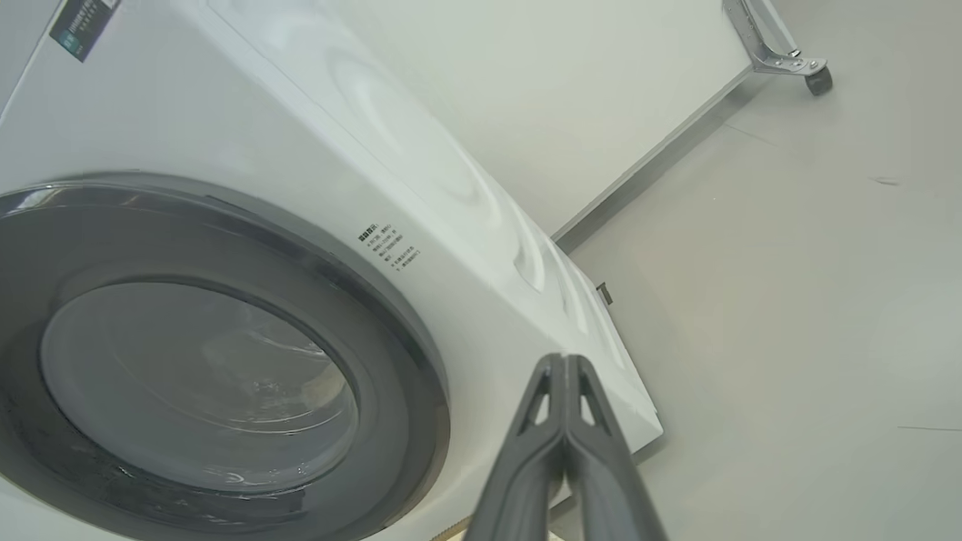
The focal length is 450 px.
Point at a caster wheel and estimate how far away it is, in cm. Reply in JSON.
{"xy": [821, 83], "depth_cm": 77.1}
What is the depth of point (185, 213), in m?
0.30
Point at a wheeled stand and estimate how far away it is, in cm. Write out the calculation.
Pixel: (780, 65)
Edge pixels: (754, 65), (788, 33)
Span in pixels = sqrt((788 - 754)**2 + (65 - 33)**2) = 47 px
Actual span ~ 9.3 cm
Depth = focal length * actual span / span in pixels = 450 * 9.3 / 47 = 89.0 cm
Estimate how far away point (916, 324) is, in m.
0.45
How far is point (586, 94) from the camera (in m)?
0.86
